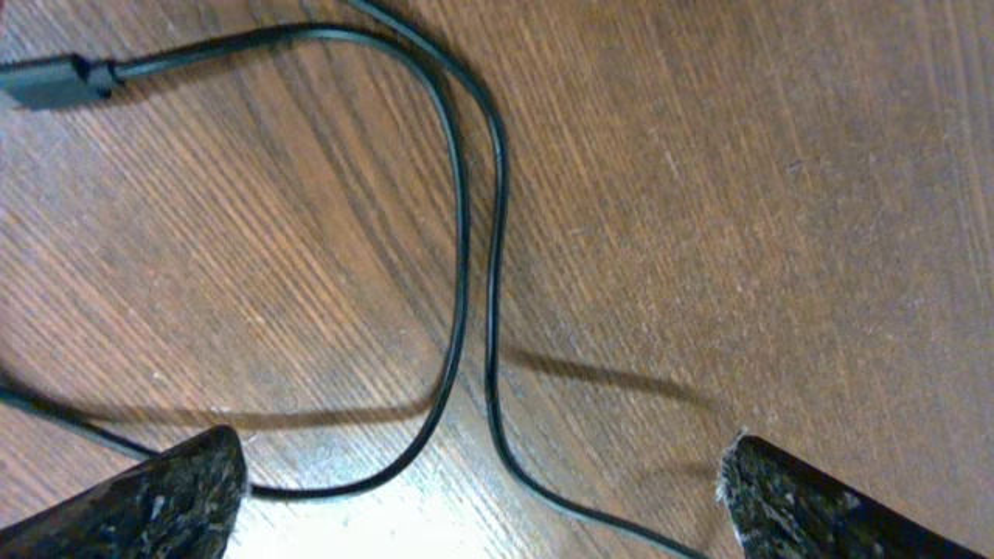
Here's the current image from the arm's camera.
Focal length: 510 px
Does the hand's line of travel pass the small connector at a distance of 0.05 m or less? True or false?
False.
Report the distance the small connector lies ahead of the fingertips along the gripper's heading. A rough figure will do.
0.04 m.
